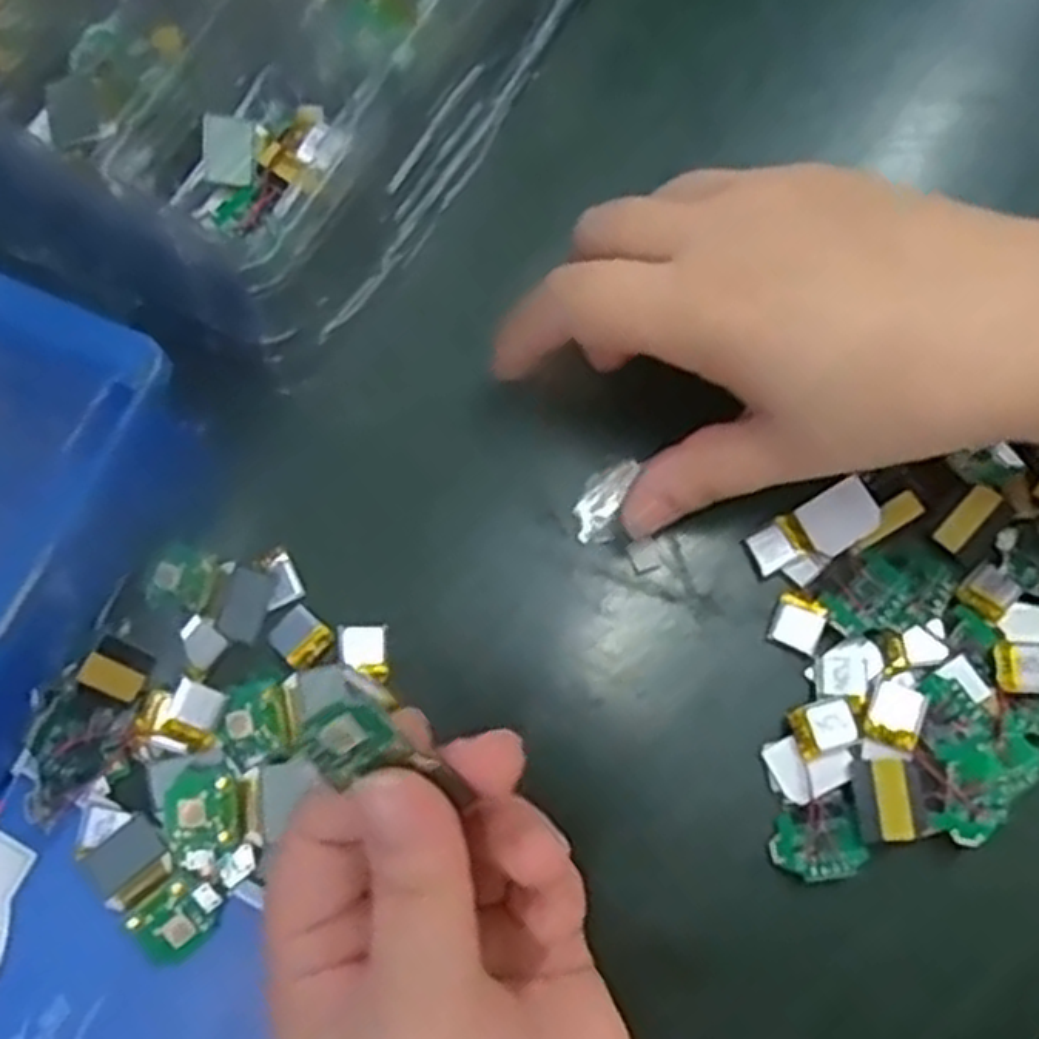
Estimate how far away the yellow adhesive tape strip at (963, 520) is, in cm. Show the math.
Opposite edges: (992, 489), (941, 547)
Real size ≈ 2.3 cm
Apparent size = √((992 − 941)² + (547 − 489)²) = 77 px
Focal length ≈ 1060 px
Depth = focal length × real size ÷ apparent size = 1060 × 2.3 ÷ 77 = 31.7 cm
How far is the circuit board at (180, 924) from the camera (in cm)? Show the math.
Opposite edges: (142, 951), (217, 888)
Real size ≈ 2.6 cm
Apparent size = √((217 − 142)² + (951 − 888)²) = 98 px
Depth = focal length × real size ÷ apparent size = 1060 × 2.6 ÷ 98 = 28.1 cm
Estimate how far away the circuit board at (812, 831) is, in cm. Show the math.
Opposite edges: (767, 847), (867, 847)
Real size ≈ 2.8 cm
Apparent size = 867 − 767 = 100 px
Depth = focal length × real size ÷ apparent size = 1060 × 2.8 ÷ 100 = 29.7 cm
